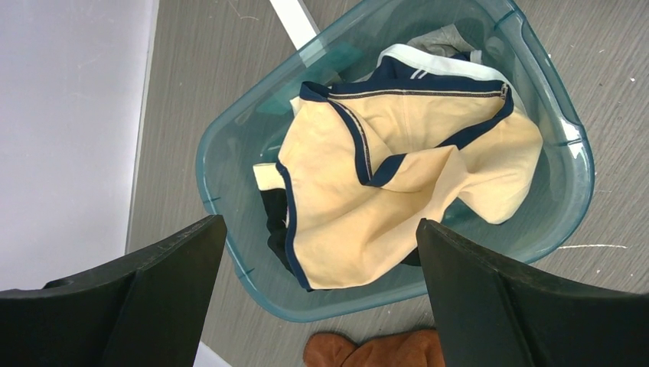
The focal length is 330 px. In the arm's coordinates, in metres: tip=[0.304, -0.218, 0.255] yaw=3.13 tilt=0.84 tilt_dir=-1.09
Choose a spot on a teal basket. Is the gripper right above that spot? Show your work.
Teal basket: pixel (382, 23)
Where the gripper would land: (404, 182)
Offset right in the image ≈ -0.029 m
Offset up in the image ≈ 0.138 m
Image right, in the arm's axes = (cos(yaw), sin(yaw)) = (cos(3.13), sin(3.13)) = (-1.000, 0.012)
Image up, in the arm's axes = (-sin(yaw), cos(yaw)) = (-0.012, -1.000)
Move = offset right · image right + offset up · image up = -0.029 · (-1.000, 0.012) + 0.138 · (-0.012, -1.000) = (0.027, -0.138) m
New position = tip + move = (0.304, -0.218) + (0.027, -0.138) = (0.331, -0.356) m
Distance to move = √(0.027² + (-0.138)²) = 0.141 m
Lined up (within 0.02 m)? 0.141 ≥ 0.02, so no
